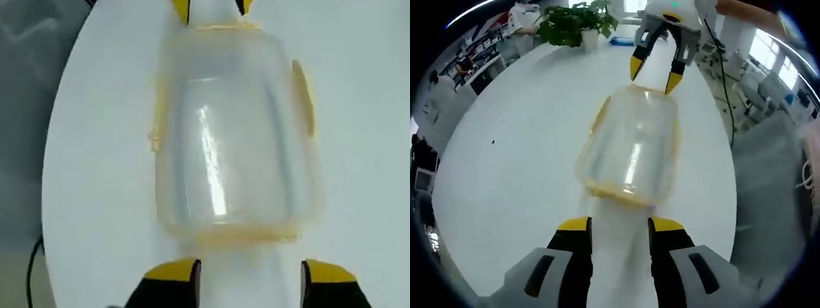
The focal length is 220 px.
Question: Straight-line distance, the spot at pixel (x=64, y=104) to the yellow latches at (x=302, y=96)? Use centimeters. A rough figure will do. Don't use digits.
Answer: Thirty centimetres

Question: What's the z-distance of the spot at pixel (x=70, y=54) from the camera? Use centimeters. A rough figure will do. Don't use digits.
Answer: Twenty-eight centimetres

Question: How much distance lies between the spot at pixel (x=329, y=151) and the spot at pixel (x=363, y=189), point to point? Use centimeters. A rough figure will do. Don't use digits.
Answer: Six centimetres

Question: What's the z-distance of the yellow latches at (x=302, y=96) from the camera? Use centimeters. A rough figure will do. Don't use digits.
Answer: Twenty-three centimetres

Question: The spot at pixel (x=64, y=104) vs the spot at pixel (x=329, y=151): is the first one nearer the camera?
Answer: No

